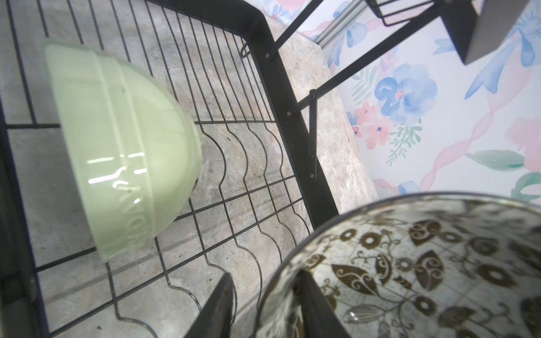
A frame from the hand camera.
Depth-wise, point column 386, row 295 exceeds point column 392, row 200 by 1.4 inches.
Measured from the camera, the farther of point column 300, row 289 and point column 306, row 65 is point column 306, row 65.
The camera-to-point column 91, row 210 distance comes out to 3.0 inches.
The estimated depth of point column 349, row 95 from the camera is 25.2 inches.
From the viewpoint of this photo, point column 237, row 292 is 8.3 inches away.
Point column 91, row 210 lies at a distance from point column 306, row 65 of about 21.9 inches.
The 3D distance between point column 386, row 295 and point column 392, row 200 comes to 2.5 inches.
